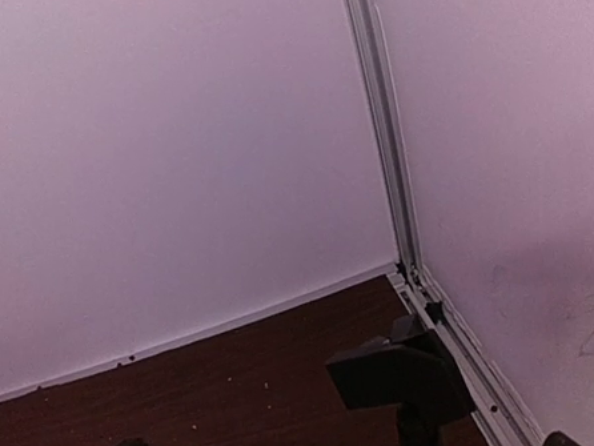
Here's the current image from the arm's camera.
Operator: The spot at (237,195) closer than 1000mm to the lens? True or false?
Robot: True
Operator: The spot at (317,207) closer than 350mm to the lens? True or false?
Robot: False
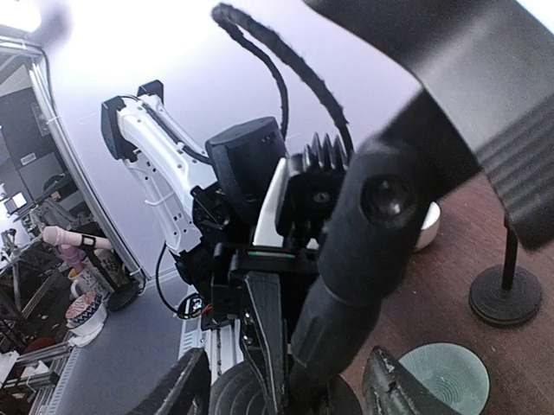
Operator: The spot at (74,158) closer than 1000mm to the lens? True or false?
Robot: True
Operator: The spot at (389,77) closer than 300mm to the lens? True or false?
Robot: False
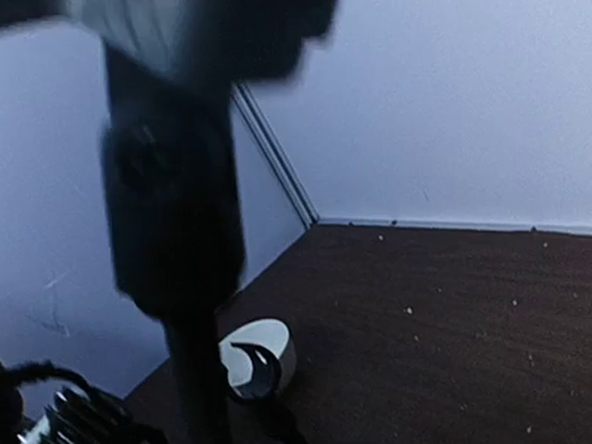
Operator: The spot at (537,2) closer than 770mm to the lens? True or false?
Robot: True
Operator: The spot at (254,125) closer than 600mm to the lens? True or false?
Robot: False
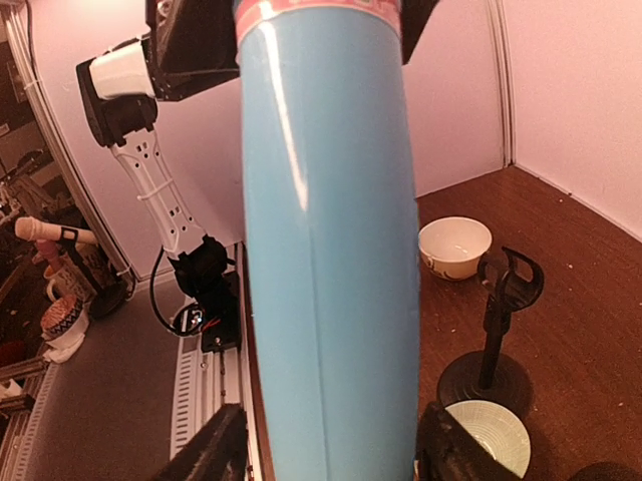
Operator: The spot at (116,418) closer than 200mm to the lens? True or false?
Robot: False
Operator: The spot at (221,226) closer than 1000mm to the lens? True or false?
Robot: True
